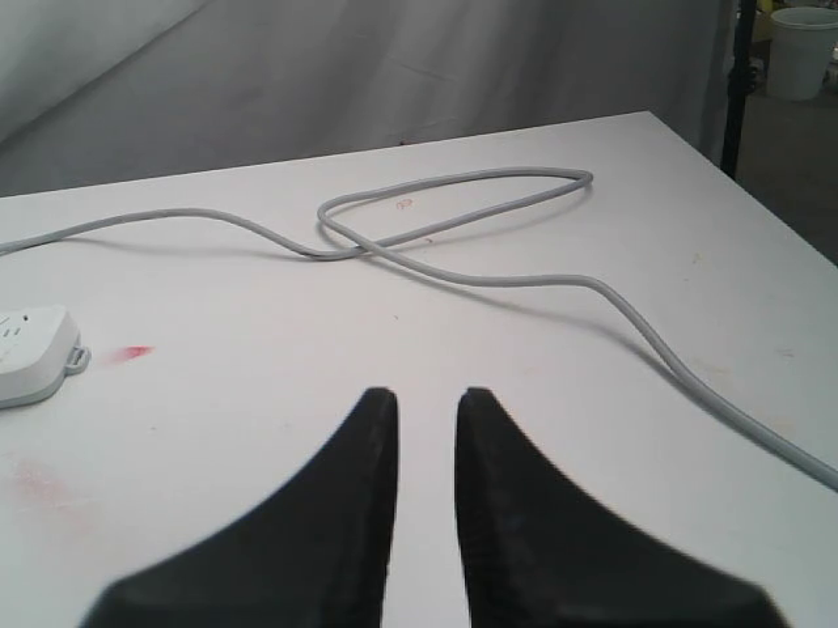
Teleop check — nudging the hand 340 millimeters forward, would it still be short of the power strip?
No.

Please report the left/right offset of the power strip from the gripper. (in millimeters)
left by 228

